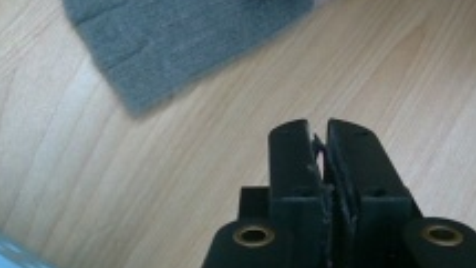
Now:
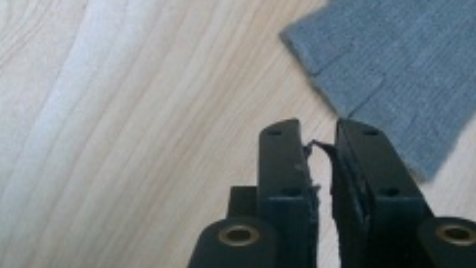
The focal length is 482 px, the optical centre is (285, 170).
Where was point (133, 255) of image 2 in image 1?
[156, 216]
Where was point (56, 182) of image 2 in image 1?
[86, 144]
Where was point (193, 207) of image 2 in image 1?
[215, 172]
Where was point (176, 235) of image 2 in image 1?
[196, 199]
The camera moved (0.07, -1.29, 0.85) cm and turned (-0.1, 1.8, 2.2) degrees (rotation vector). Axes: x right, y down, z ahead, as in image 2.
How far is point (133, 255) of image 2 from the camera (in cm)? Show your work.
In image 1: (156, 216)
Lens distortion: small
Without the rotation = (156, 216) rotated by (0.1, -1.8, -2.2) degrees = (142, 221)
Disparity in y = 221 - 255 = -34 px
Pixels from centre = 221 - 170 = 51 px
Depth = (focal length × move down - pixels from centre × move ahead) / disparity = (482 × (-1.29) - 51 × 0.85) / (-34) = (-621.78 - 43.35) / (-34) = -665.13 / (-34) = 19.6 cm
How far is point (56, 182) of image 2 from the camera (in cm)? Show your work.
In image 1: (86, 144)
Lens distortion: small
Without the rotation = (86, 144) rotated by (0.1, -1.8, -2.2) degrees = (67, 151)
Disparity in y = 151 - 182 = -31 px
Pixels from centre = 151 - 170 = -19 px
Depth = (focal length × move down - pixels from centre × move ahead) / disparity = (482 × (-1.29) - (-19) × 0.85) / (-31) = (-621.78 - (-16.15)) / (-31) = -605.63 / (-31) = 19.5 cm
